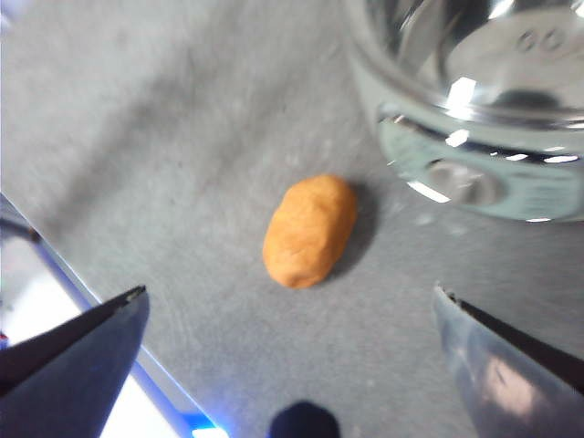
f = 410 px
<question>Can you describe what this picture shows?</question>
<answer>A lumpy orange object sits on a grey surface beside a shiny metal container, with the two fingers of a gripper at the lower edges of the view.</answer>
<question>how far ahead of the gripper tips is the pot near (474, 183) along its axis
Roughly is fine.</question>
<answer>The pot near (474, 183): 10 cm.</answer>
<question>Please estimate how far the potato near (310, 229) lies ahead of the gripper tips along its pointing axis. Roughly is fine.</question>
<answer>Around 16 cm forward.</answer>
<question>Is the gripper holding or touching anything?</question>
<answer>No, the gripper's fingers are apart and aren't holding or touching anything.</answer>
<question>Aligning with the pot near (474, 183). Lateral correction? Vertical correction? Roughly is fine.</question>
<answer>Translate 9 cm right and 1 cm up.</answer>
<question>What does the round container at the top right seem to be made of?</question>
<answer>It seems to be made of shiny metal.</answer>
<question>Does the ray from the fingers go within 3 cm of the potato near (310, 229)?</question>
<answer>No</answer>
